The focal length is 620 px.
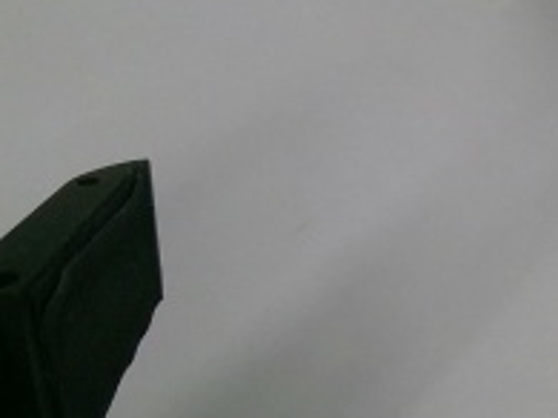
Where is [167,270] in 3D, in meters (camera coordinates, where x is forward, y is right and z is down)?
(0.185, -0.031, 0.018)

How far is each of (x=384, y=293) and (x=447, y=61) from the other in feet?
0.34

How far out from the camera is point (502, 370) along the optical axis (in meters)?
0.18

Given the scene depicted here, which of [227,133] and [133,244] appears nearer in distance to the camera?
[133,244]

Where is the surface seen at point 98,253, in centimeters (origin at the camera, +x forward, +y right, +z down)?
(8.3, -2.3, 0.6)

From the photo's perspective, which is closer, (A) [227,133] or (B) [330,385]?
(B) [330,385]

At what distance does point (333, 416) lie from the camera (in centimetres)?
17.2

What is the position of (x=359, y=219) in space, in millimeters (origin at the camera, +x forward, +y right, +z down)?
(201, 27, 3)

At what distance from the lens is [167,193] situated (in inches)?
7.73

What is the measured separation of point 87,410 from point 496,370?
140 millimetres

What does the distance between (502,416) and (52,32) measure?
190mm

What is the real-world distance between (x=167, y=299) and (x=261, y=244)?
32 millimetres

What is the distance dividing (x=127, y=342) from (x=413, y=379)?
0.369 feet

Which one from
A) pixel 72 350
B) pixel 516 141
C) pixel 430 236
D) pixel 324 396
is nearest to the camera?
pixel 72 350

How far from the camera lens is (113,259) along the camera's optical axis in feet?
0.28

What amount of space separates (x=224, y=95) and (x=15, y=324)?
15.4cm

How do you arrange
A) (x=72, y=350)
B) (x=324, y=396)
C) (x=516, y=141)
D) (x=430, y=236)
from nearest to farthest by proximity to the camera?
(x=72, y=350)
(x=324, y=396)
(x=430, y=236)
(x=516, y=141)

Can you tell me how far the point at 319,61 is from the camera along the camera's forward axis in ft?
0.75

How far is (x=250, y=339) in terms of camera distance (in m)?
0.18

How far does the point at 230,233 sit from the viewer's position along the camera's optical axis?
0.633 ft

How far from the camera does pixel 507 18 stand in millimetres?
255

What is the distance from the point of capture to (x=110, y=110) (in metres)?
0.21

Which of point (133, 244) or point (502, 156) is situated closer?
point (133, 244)
